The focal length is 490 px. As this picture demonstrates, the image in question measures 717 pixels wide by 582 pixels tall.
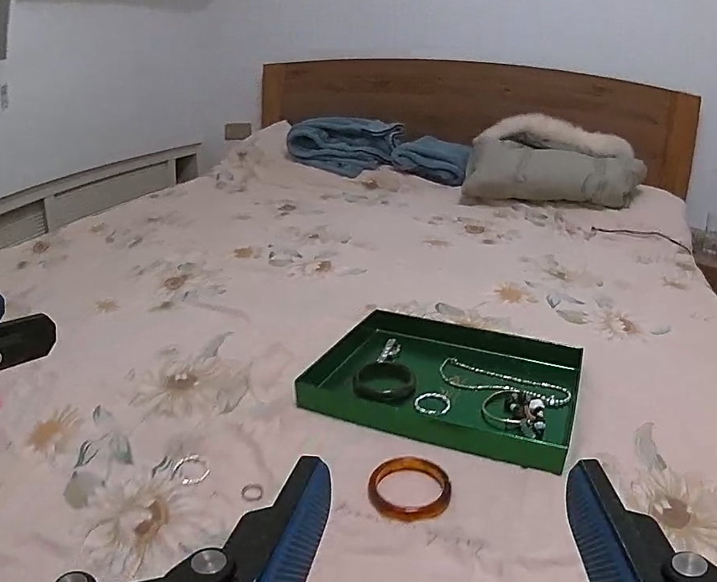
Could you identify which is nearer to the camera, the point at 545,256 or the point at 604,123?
the point at 545,256

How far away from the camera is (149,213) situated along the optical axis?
4.749 feet

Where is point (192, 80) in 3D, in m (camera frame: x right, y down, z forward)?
(-0.909, -1.105, 2.335)

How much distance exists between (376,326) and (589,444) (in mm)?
352

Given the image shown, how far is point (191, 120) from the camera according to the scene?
7.918 ft

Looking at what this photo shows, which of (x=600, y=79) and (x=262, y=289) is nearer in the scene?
(x=262, y=289)

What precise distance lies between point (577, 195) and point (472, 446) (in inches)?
44.12

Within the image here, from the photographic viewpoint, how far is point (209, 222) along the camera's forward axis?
132.7cm

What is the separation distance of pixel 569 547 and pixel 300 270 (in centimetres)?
71.2

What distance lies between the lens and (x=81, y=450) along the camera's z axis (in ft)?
1.512

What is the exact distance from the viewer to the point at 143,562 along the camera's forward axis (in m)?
0.339

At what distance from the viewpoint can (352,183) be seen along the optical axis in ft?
5.511

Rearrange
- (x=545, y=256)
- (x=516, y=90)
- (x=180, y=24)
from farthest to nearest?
1. (x=180, y=24)
2. (x=516, y=90)
3. (x=545, y=256)

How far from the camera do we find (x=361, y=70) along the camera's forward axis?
6.486 ft

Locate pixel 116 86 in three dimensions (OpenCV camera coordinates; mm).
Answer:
(-1133, -934, 1915)

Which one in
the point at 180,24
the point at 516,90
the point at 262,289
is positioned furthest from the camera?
the point at 180,24

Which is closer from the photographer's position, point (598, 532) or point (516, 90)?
point (598, 532)

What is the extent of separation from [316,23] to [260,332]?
1833 millimetres

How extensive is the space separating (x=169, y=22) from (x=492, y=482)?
249.2 cm

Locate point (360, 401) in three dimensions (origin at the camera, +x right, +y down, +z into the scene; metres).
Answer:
(0.000, 0.115, 0.508)

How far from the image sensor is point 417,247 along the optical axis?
1.089 m

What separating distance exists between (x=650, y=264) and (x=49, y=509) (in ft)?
4.085

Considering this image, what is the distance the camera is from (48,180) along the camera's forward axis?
170.8cm
